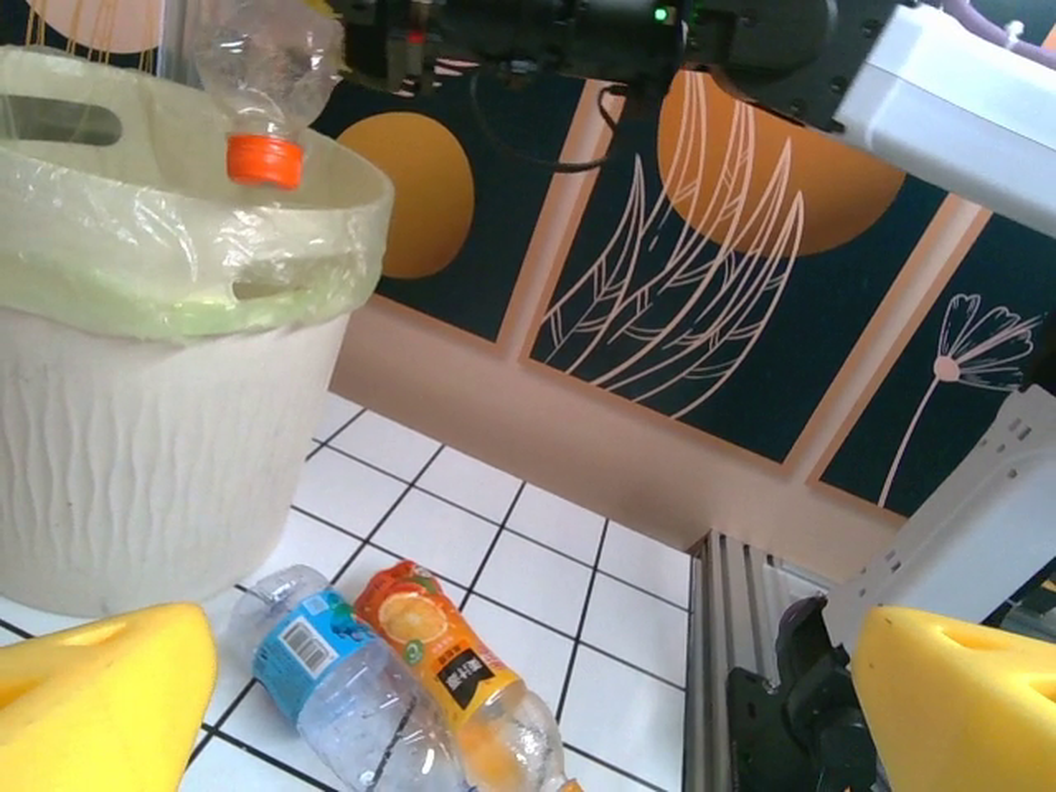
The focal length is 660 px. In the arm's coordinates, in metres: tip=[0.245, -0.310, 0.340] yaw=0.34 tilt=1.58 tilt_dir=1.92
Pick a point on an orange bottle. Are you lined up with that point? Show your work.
Orange bottle: pixel (504, 726)
Going straight down, the gripper lands: below the image
Error right in the image ≈ 0.074 m
Error up in the image ≈ 0.207 m
Image right, in the arm's axes = (cos(yaw), sin(yaw)) = (cos(0.34), sin(0.34)) = (0.943, 0.333)
Image up, in the arm's axes = (-sin(yaw), cos(yaw)) = (-0.333, 0.943)
Move = error right × image right + error up × image up = 0.074 × (0.943, 0.333) + 0.207 × (-0.333, 0.943) = (0.001, 0.220) m
Target = tip + move = (0.245, -0.310) + (0.001, 0.220) = (0.246, -0.090) m
Distance to move = √(0.001² + 0.220²) = 0.220 m
Lined up (within 0.02 m)? 0.220 ≥ 0.02, so no
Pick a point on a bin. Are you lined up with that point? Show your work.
Bin: pixel (177, 301)
Going straight down, the gripper lands: below the image
Error right in the image ≈ -0.154 m
Error up in the image ≈ 0.225 m
Image right, in the arm's axes = (cos(yaw), sin(yaw)) = (cos(0.34), sin(0.34)) = (0.943, 0.333)
Image up, in the arm's axes = (-sin(yaw), cos(yaw)) = (-0.333, 0.943)
Move = error right × image right + error up × image up = -0.154 × (0.943, 0.333) + 0.225 × (-0.333, 0.943) = (-0.220, 0.161) m
Target = tip + move = (0.245, -0.310) + (-0.220, 0.161) = (0.025, -0.149) m
Distance to move = √((-0.220)² + 0.161²) = 0.273 m
Lined up (within 0.02 m)? 0.273 ≥ 0.02, so no
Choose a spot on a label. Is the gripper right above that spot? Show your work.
Label: pixel (320, 631)
Going straight down, the gripper lands: below the image
Error right in the image ≈ -0.051 m
Error up in the image ≈ 0.223 m
Image right, in the arm's axes = (cos(yaw), sin(yaw)) = (cos(0.34), sin(0.34)) = (0.943, 0.333)
Image up, in the arm's axes = (-sin(yaw), cos(yaw)) = (-0.333, 0.943)
Move = error right × image right + error up × image up = -0.051 × (0.943, 0.333) + 0.223 × (-0.333, 0.943) = (-0.122, 0.193) m
Target = tip + move = (0.245, -0.310) + (-0.122, 0.193) = (0.123, -0.117) m
Distance to move = √((-0.122)² + 0.193²) = 0.228 m
Lined up (within 0.02 m)? 0.228 ≥ 0.02, so no
